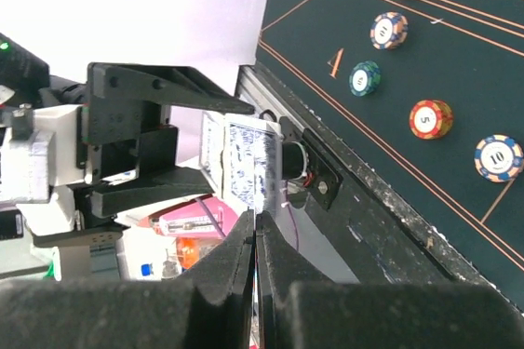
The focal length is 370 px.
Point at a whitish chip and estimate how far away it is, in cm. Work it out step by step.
Pixel: (499, 158)
Opposite edges: (499, 134), (499, 182)
Size in the image = 182 - 134 = 48 px
Physical size ≈ 4.3 cm
Depth = focal length · physical size / size in the image = 370 · 4.3 / 48 = 33.1 cm
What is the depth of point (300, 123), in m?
0.647
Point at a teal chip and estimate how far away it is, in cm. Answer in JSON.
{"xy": [363, 78], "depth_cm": 46.4}
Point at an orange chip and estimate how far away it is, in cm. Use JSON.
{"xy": [429, 118], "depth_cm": 37.6}
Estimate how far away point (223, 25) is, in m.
0.746
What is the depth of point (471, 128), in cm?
35.8
